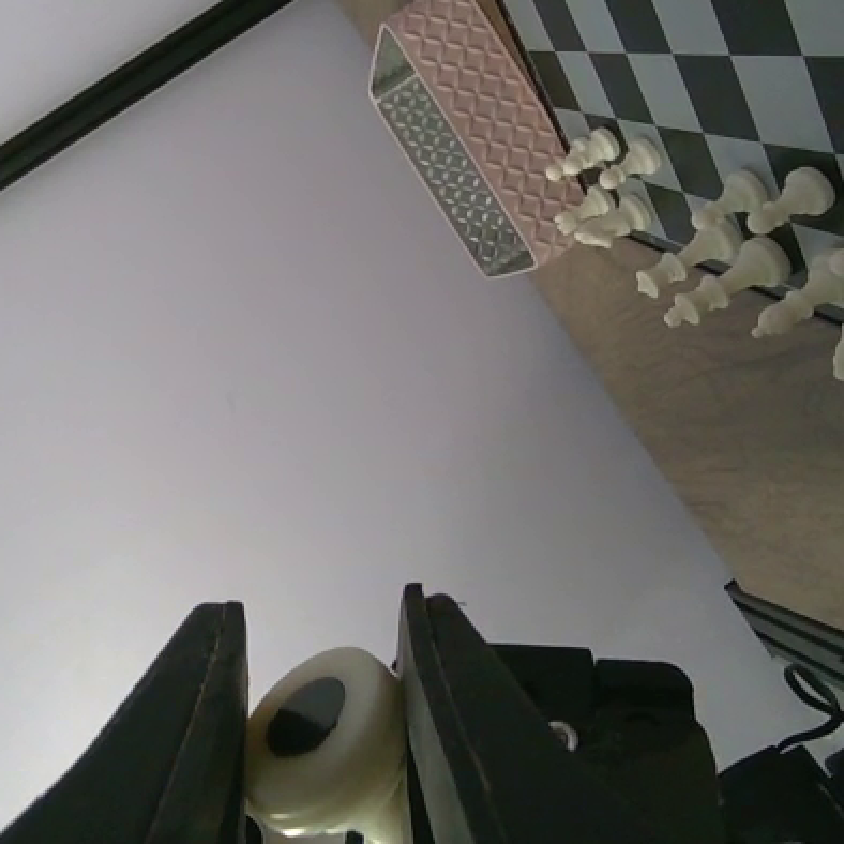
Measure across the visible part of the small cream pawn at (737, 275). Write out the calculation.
True size ≈ 4.2 cm
Endpoints: (673, 307), (784, 253)
Size in pixels = √((784 - 673)² + (307 - 253)²) = 123 px
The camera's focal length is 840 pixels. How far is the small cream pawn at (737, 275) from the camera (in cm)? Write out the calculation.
Depth = focal length × true size / size in pixels = 840 × 4.2 / 123 = 28.7 cm
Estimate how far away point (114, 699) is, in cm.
80.0
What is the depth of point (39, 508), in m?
0.84
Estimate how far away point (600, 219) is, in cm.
39.1
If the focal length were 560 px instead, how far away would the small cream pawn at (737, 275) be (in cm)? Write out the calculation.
Depth = focal length × true size / size in pixels = 560 × 4.2 / 123 = 19.1 cm
